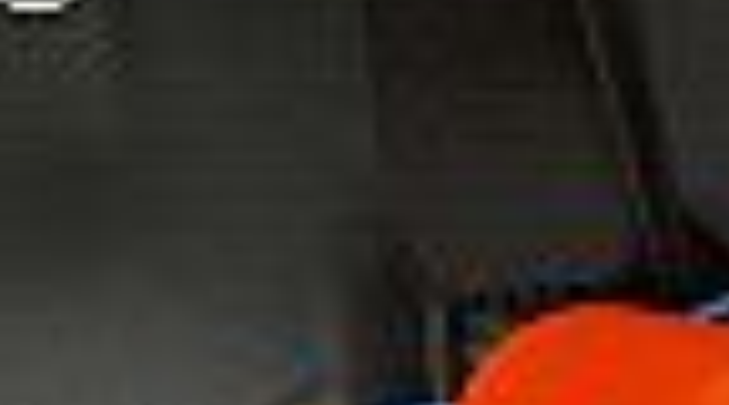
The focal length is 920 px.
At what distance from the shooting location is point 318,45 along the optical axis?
47.6 cm

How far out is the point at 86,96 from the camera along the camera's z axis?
1.412 ft

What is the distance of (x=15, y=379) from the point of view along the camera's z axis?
396 mm

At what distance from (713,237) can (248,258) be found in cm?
29.2

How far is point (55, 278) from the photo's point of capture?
411 millimetres

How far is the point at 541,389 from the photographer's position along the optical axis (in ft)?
0.52

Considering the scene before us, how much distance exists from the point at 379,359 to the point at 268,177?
0.10 metres

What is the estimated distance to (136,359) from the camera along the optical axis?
414 mm

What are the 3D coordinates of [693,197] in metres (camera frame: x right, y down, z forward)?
(0.198, -0.004, 0.561)

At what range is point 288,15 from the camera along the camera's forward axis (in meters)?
0.47

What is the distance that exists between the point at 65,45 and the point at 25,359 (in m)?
0.15

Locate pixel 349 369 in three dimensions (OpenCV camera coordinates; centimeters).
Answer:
(-0.8, 7.9, 44.1)

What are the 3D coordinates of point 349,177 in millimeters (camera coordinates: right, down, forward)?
(-8, -13, 465)

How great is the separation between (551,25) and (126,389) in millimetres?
354

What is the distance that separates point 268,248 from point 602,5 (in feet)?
0.97

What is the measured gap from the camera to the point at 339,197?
46.0cm

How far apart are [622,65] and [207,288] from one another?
31.0cm

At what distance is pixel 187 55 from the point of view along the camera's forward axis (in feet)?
1.48
